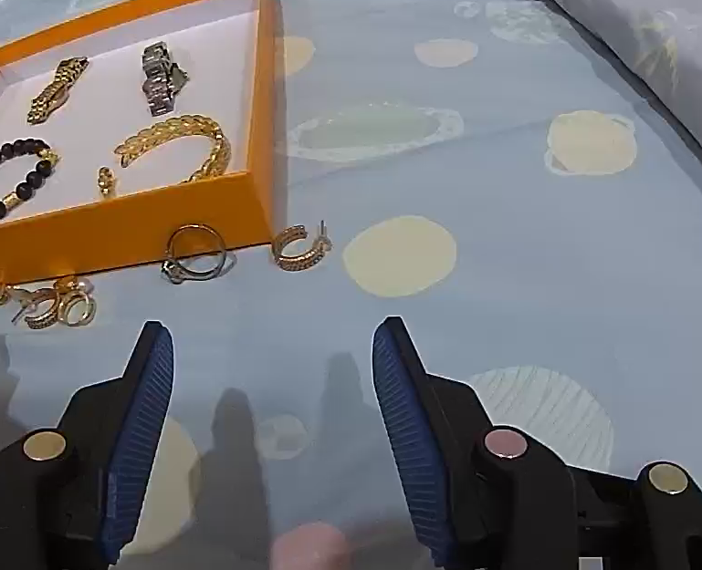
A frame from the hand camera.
Given the surface at (25, 156) and the surface at (330, 298), return the one closer to the camera.
Options: the surface at (330, 298) | the surface at (25, 156)
the surface at (330, 298)
Give me the direct distance from the surface at (276, 83) to the surface at (658, 203).
Options: 260 mm | 178 mm | 122 mm | 379 mm
178 mm
Please report the distance between the lens and the surface at (236, 332).
Options: 362 mm | 1642 mm | 771 mm | 170 mm
170 mm
Compute the depth of the surface at (120, 153) in camera coordinates.
Options: 547 mm | 235 mm | 358 mm
235 mm
From the surface at (533, 45), how far is the surface at (236, 332)?
Options: 100 mm | 634 mm | 186 mm | 343 mm
186 mm
